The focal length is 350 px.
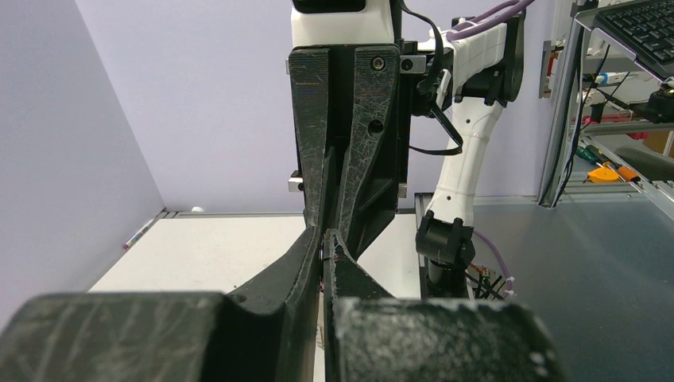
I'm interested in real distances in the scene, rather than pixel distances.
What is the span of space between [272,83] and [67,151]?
47.3 centimetres

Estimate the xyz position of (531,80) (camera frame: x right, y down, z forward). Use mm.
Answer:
(404, -235, 701)

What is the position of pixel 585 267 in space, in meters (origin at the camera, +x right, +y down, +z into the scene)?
(0.454, 0.130, 0.616)

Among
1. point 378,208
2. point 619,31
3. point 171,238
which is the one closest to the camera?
point 378,208

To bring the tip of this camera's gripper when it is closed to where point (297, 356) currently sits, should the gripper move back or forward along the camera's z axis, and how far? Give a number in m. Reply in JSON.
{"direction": "back", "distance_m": 0.087}

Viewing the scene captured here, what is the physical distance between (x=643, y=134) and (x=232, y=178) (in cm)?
126.3

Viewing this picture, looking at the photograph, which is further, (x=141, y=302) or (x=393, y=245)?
(x=393, y=245)

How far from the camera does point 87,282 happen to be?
786 millimetres

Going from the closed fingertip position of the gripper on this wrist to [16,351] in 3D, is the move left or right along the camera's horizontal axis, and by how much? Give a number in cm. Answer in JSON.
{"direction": "left", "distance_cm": 2.4}

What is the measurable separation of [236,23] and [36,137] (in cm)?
46.6

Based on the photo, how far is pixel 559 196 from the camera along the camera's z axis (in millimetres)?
767

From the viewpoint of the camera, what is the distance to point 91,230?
0.803 m

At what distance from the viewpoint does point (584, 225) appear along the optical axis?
2.338 feet

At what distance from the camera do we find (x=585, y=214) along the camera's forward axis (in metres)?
0.742

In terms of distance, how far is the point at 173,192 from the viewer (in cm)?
101.2

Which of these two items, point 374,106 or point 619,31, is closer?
point 374,106

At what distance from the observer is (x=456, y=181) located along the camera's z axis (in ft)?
1.721

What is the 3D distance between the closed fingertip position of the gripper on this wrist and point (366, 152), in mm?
52

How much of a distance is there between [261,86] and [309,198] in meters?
0.694

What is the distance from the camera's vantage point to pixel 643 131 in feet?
3.555

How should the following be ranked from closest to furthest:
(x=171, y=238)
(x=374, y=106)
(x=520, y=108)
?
(x=374, y=106) < (x=520, y=108) < (x=171, y=238)

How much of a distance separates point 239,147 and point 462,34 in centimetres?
64.1

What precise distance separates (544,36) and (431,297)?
1.792 ft

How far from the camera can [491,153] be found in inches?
31.16

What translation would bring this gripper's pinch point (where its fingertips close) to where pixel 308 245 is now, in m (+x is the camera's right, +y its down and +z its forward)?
(-0.004, 0.000, -0.032)

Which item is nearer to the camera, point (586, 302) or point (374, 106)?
point (374, 106)

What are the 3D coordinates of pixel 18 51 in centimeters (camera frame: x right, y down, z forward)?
(-60.3, -27.4, 64.9)
